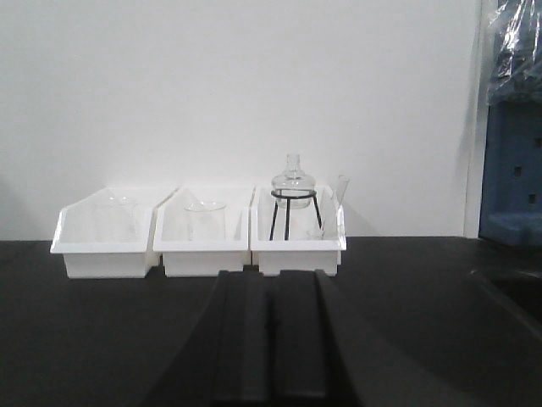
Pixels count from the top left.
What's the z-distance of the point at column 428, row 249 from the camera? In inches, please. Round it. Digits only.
32
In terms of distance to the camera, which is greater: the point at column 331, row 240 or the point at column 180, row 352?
point at column 331, row 240
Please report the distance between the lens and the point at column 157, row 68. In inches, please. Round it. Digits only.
33
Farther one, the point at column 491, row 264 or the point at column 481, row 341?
point at column 491, row 264
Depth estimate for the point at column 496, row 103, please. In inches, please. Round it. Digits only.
30
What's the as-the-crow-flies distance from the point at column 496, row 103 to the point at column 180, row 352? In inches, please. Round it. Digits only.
32
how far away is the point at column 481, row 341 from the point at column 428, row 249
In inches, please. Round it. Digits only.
13
